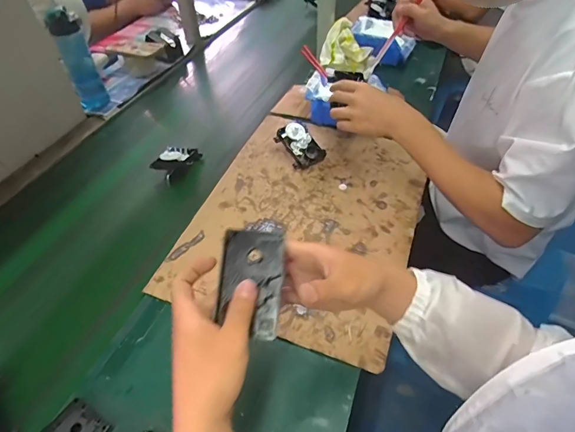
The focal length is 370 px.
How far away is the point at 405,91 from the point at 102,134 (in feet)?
2.922

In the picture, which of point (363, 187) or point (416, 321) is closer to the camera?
point (416, 321)

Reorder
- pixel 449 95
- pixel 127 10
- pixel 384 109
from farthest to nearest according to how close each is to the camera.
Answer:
pixel 449 95 > pixel 127 10 > pixel 384 109

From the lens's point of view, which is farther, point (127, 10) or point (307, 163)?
point (127, 10)

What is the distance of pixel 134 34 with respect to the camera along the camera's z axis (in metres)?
1.420

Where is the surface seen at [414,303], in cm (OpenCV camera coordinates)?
(14.1, 9.6, 40.8)

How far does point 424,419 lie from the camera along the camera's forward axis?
1.039 metres

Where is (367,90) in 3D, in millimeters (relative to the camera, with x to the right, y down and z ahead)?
(140, -217, 638)

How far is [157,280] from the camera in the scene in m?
0.590

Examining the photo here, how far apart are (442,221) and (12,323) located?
2.831 ft

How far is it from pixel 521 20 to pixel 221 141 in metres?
1.011

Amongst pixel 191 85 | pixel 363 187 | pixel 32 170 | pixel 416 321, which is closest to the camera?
pixel 416 321

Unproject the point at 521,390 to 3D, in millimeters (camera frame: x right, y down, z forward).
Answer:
(219, 163, 344)

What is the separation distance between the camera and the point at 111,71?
1.165 m

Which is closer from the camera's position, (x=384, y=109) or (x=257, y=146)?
(x=384, y=109)

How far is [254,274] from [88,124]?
80.2cm

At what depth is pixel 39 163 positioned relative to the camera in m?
0.840

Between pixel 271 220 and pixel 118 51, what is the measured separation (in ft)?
2.690

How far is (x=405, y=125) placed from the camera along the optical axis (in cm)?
62.9

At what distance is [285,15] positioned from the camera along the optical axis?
1.537m

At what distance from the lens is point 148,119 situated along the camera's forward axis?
1132 millimetres

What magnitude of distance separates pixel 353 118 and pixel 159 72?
30.76 inches

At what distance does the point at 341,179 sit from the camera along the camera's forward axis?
747mm
